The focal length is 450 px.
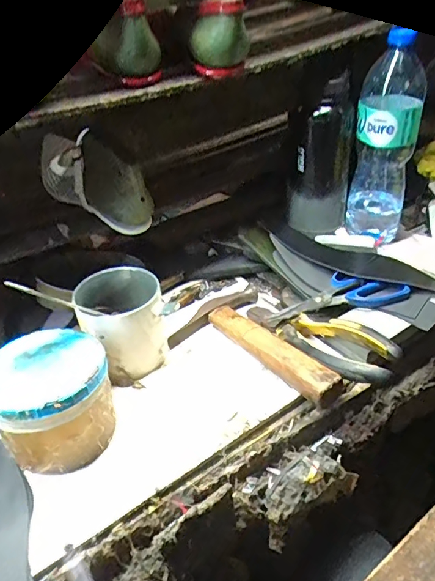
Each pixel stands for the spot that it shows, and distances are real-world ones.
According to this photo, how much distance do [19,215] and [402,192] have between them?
55.6 centimetres

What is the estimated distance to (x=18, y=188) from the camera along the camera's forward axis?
0.643 meters

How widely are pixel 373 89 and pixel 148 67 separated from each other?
0.993ft

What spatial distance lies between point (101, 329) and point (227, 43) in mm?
305

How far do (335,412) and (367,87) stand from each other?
0.407 m

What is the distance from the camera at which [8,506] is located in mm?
365

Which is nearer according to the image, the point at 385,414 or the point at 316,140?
the point at 385,414

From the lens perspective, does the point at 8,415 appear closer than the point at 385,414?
Yes

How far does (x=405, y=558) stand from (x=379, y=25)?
1.970ft

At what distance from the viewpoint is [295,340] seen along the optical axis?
49.0 cm

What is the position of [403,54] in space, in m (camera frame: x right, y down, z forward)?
(0.226, -0.286, 0.547)

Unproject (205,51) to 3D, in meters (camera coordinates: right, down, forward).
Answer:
(-0.012, -0.239, 0.451)

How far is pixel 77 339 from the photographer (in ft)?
1.398

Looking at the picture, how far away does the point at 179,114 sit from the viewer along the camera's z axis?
860mm

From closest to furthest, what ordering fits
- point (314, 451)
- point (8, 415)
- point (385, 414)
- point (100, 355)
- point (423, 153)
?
point (8, 415) → point (100, 355) → point (314, 451) → point (385, 414) → point (423, 153)

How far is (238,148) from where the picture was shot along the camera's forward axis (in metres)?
0.774

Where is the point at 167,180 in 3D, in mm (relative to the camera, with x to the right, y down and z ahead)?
(-99, -218, 897)

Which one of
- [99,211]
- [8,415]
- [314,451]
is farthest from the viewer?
[99,211]

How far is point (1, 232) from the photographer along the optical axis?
25.20 inches

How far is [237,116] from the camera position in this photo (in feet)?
2.516

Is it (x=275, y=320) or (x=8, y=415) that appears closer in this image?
(x=8, y=415)

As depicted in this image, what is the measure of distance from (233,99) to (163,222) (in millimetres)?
244

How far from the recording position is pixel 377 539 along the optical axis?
1.749 feet
